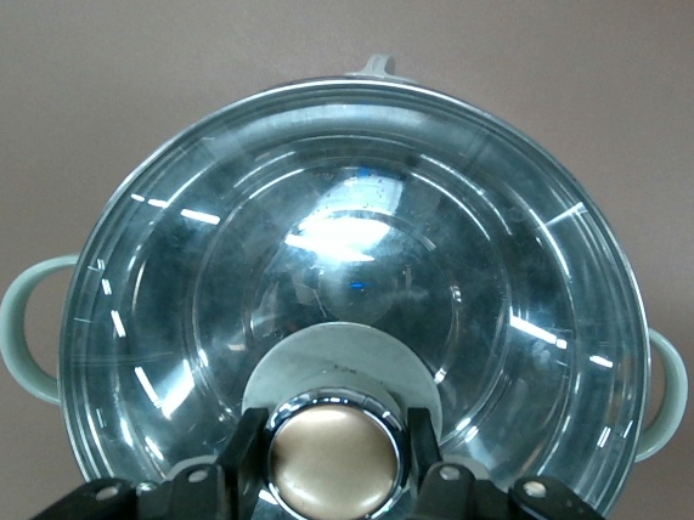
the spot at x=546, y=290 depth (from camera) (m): 0.18
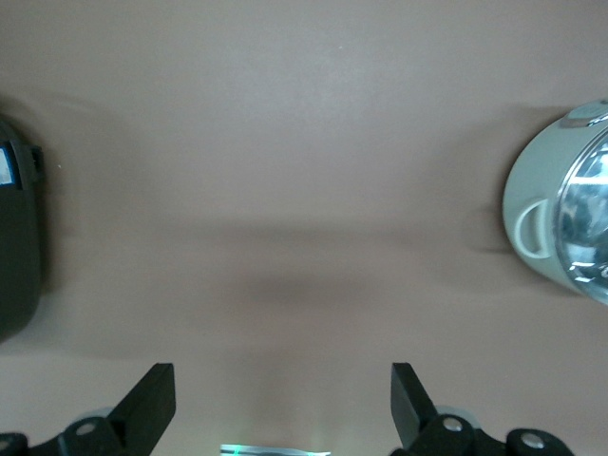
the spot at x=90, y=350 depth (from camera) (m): 0.60
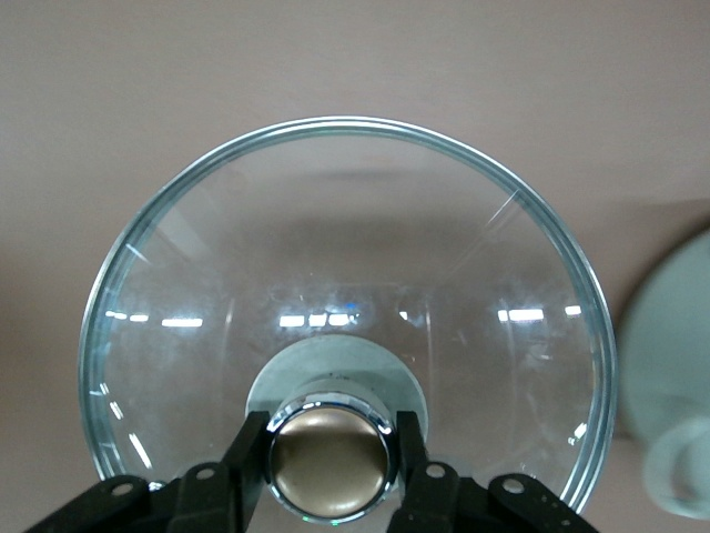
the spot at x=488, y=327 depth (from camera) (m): 0.23
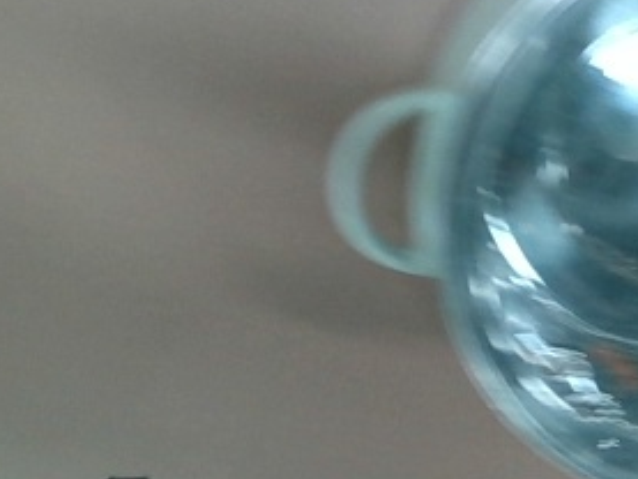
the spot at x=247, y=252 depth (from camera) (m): 0.47
